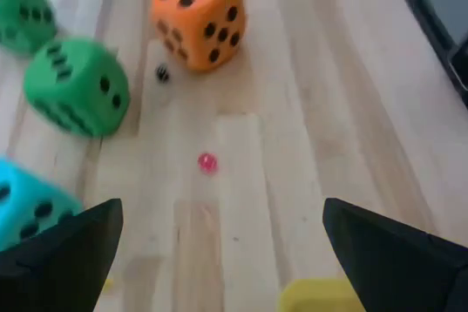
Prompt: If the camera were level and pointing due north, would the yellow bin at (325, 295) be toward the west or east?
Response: east

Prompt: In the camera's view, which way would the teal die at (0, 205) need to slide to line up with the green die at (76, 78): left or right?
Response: right

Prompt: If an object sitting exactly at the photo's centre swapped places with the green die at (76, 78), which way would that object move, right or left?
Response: left

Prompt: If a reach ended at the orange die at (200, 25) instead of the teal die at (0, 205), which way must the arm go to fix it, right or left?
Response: left

